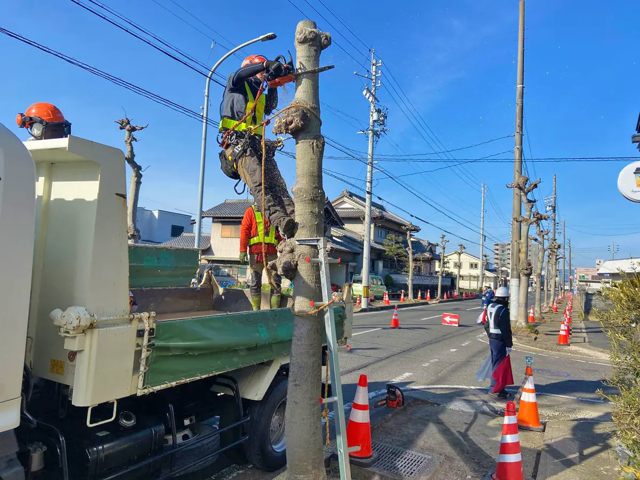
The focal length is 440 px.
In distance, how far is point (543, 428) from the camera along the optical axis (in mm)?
5602

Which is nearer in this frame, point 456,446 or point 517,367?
point 456,446

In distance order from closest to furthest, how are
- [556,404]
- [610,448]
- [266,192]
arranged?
[266,192], [610,448], [556,404]

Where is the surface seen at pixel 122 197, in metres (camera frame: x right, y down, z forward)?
(-1.29, -0.28, 2.86)

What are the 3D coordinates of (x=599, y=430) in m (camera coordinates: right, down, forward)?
(3.60, 2.46, 5.64)

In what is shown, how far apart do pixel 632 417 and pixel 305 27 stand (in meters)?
3.97

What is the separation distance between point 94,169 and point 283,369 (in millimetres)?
2631

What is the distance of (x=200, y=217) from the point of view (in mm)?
13977

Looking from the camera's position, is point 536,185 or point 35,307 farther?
point 536,185

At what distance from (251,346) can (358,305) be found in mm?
21545

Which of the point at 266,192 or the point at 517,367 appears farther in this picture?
the point at 517,367

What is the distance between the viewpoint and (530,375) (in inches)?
225

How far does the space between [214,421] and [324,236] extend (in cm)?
334

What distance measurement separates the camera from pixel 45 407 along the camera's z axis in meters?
2.91

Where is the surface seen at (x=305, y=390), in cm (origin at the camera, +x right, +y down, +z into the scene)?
(-10, 100, 289)

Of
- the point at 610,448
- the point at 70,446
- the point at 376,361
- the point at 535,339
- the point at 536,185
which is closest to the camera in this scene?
the point at 70,446

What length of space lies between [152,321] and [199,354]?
521 mm

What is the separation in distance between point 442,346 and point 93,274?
11.3m

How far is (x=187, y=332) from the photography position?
3.11 m

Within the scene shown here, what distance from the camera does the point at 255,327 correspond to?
3791mm

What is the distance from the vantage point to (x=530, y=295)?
259ft

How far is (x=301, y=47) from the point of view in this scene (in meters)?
2.98

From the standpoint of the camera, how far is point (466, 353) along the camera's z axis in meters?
11.5
